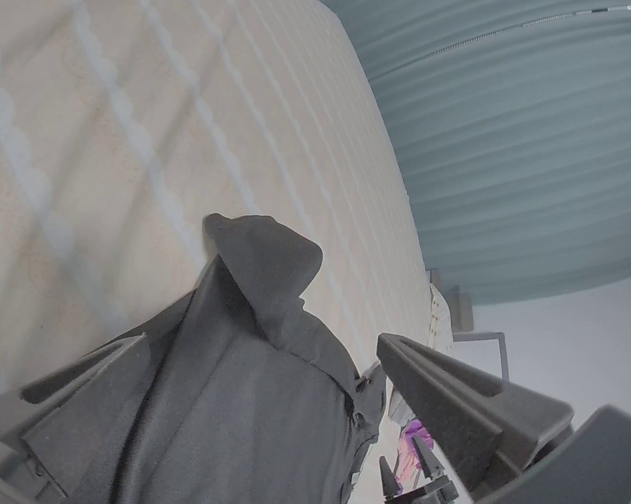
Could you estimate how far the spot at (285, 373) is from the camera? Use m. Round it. 0.25
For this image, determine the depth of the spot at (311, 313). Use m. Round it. 0.30
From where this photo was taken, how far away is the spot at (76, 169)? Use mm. 95
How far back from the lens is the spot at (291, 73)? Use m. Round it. 0.33
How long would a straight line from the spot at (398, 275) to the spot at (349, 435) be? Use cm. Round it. 47
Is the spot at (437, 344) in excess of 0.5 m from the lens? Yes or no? yes
